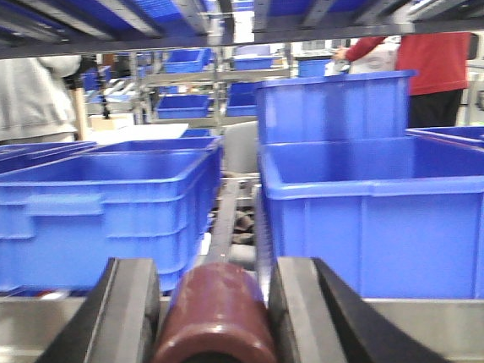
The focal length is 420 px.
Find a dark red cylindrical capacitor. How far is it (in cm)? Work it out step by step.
Position in the image: (219, 323)
Edges: (162, 326), (269, 326)
Apparent size = 269 - 162 = 107 px
Actual size ≈ 2.6 cm
Depth = focal length * actual size / apparent size = 420 * 2.6 / 107 = 10.2 cm
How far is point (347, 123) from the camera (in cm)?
87.8
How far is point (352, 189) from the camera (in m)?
0.492
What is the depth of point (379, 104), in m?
0.862
